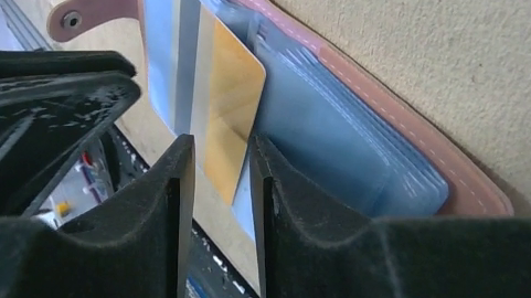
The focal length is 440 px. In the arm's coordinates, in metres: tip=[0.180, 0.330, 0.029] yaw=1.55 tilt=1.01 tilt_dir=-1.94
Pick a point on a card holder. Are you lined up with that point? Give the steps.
Card holder: at (475, 195)
Spot straight below the gripper: (244, 132)
Error right in the image ≈ 0.073 m
Error up in the image ≈ 0.030 m (measured in the arm's xy plane; from this camera angle, the point appears below the landing spot)
Image right, in the arm's axes = (cos(yaw), sin(yaw)) = (cos(1.55), sin(1.55)) = (0.021, 1.000)
Image up, in the arm's axes = (-sin(yaw), cos(yaw)) = (-1.000, 0.021)
Move = error right * image right + error up * image up = 0.073 * (0.021, 1.000) + 0.030 * (-1.000, 0.021) = (-0.028, 0.074) m
Goal = tip + move = (0.180, 0.330) + (-0.028, 0.074) = (0.152, 0.404) m
Length of the move = sqrt((-0.028)^2 + 0.074^2) = 0.079 m
Lined up (within 0.02 m)? 0.079 >= 0.02, so no
